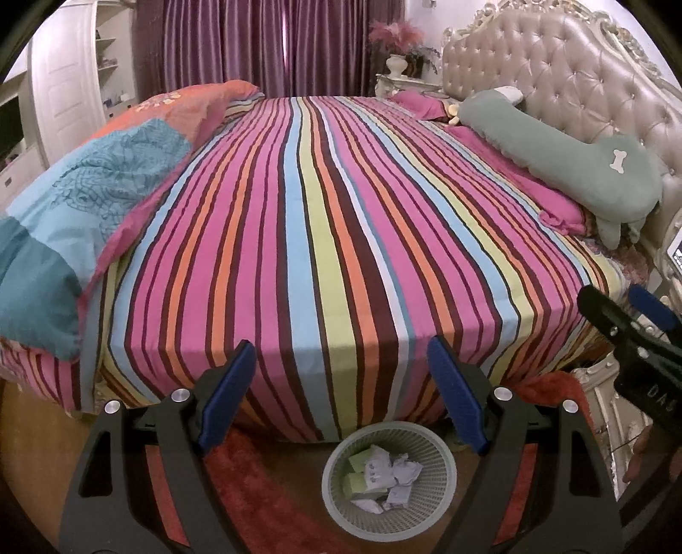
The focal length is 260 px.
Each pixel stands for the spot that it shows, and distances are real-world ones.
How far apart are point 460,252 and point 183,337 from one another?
0.404m

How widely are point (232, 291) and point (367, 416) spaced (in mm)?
284

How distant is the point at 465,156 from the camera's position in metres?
0.698

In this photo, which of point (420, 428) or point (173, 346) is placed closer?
point (173, 346)

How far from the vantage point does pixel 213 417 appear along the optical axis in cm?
6.7

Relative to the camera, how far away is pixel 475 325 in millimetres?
298

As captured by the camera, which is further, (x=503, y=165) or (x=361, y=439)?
(x=503, y=165)

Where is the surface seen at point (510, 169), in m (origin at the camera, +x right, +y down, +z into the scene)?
(0.503, -0.323, 0.619)

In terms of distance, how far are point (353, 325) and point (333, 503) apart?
349 mm

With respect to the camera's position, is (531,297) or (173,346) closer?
(173,346)

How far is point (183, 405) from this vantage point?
0.211 ft

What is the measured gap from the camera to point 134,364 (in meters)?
0.253

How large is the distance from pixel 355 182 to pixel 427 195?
0.148m

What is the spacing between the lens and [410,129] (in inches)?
33.08

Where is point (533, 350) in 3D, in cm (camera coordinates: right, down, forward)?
(33.2, 12.7, 35.1)

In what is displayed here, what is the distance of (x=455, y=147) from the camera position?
745mm

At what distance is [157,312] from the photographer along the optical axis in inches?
11.05
